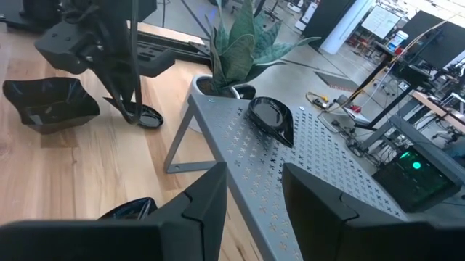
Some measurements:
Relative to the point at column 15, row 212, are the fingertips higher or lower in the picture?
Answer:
The fingertips are higher in the picture.
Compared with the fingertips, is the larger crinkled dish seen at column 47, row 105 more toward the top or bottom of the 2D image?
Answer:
The larger crinkled dish seen at column 47, row 105 is nearer the top of the 2D image than the fingertips.
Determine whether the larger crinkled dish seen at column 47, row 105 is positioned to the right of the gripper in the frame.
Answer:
no
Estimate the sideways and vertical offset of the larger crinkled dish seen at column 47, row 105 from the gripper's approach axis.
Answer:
The alignment correction needed for the larger crinkled dish seen at column 47, row 105 in the gripper's frame is 0.27 m left and 0.02 m down.
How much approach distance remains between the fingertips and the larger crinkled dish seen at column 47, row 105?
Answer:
To be level with the larger crinkled dish seen at column 47, row 105, the gripper must still advance 0.22 m.
